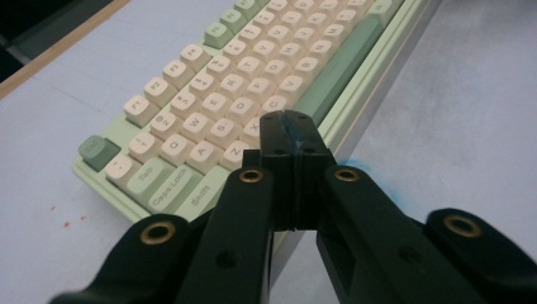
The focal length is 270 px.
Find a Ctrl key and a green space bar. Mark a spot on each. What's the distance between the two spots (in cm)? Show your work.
Ctrl key: pixel (98, 148), depth ≈ 16.7 cm
Green space bar: pixel (318, 99), depth ≈ 16.1 cm
Offset across the image ≈ 13.8 cm
Depth offset = 16.7 − 16.1 = 0.6 cm
Straight-line distance = √(offset across the image² + depth offset²) = √(13.8² + 0.6²) = 13.8 cm
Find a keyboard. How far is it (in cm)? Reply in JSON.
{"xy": [296, 55], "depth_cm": 18.8}
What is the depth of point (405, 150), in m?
0.16
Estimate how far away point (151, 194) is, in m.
0.15
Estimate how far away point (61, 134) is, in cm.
24.7
